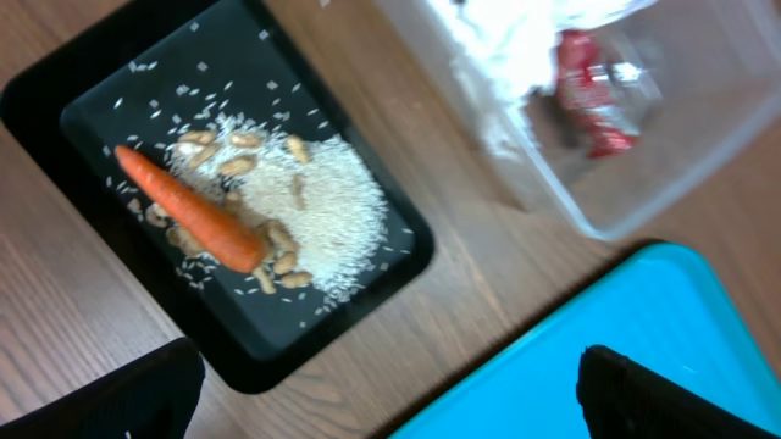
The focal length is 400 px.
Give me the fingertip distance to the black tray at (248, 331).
26.2 centimeters
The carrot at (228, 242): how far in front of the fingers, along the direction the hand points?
17.8 centimeters
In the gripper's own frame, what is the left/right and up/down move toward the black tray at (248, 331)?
Left 11.8 centimeters / down 15.1 centimeters
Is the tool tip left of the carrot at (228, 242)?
No
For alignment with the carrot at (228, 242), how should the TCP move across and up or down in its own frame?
Left 11.7 centimeters / down 6.7 centimeters
